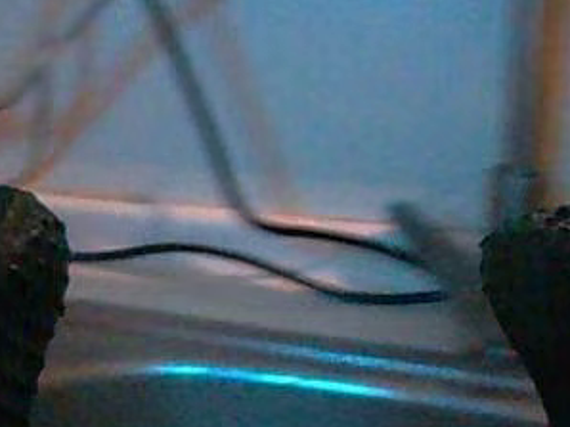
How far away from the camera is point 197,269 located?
427 mm

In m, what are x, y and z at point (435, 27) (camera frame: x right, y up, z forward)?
(0.073, 0.091, 0.376)

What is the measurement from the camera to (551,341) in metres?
0.093

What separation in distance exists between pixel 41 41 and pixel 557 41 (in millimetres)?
282

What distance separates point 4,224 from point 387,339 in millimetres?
276

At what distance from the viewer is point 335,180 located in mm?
423

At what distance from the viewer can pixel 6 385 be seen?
78 mm

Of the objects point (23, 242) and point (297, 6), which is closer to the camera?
point (23, 242)

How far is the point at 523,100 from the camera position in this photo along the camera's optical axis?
1.234ft

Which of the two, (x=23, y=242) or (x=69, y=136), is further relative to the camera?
(x=69, y=136)

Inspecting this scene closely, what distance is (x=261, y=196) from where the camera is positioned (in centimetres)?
43.8

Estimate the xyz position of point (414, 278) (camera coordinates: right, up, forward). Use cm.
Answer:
(6.4, -3.2, 39.5)

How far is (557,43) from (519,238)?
297mm

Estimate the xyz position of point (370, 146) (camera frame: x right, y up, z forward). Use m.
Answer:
(0.044, 0.036, 0.409)

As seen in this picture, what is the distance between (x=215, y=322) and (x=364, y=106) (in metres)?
0.136

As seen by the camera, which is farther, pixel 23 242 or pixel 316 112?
pixel 316 112

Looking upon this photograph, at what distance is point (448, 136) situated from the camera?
1.288 feet

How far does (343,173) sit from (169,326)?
0.126 meters

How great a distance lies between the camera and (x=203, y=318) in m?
0.373

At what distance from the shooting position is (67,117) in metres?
0.456
